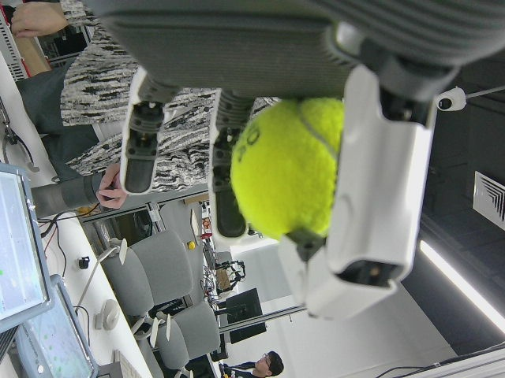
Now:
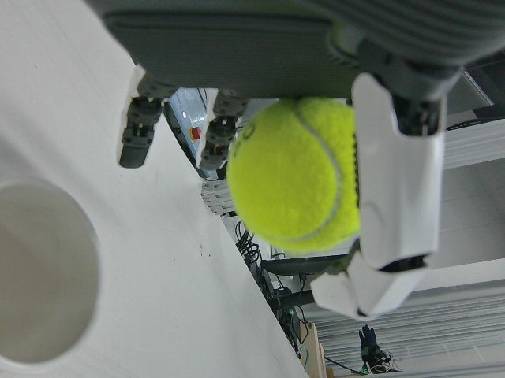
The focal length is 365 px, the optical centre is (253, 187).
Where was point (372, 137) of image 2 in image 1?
moved
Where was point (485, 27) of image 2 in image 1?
on the gripper
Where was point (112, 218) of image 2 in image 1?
out of view
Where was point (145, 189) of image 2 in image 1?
out of view
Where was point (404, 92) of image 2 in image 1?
on the gripper
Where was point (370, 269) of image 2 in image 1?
on the gripper
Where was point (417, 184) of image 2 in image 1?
moved
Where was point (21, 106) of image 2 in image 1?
out of view
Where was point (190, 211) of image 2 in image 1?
out of view
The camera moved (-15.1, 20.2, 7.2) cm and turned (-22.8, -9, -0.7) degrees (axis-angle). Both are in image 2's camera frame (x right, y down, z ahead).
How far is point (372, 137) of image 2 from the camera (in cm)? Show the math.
Same point in image 1: it moved, so can't triangulate
Depth by eye ≈ 8.2 cm
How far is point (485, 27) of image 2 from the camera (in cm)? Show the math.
Same point in image 1: it moves with the camera, so can't triangulate
Depth by eye ≈ 6.2 cm
